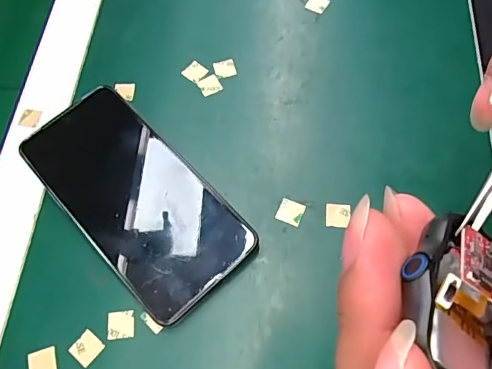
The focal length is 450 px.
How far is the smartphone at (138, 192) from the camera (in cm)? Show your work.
Edges: (54, 116), (213, 288)
Real span across the view ≈ 15.2 cm
Apparent span = √((213 - 54)² + (288 - 116)²) = 234 px
Distance from the camera = focal length × real span / apparent span = 450 × 15.2 / 234 = 29.2 cm
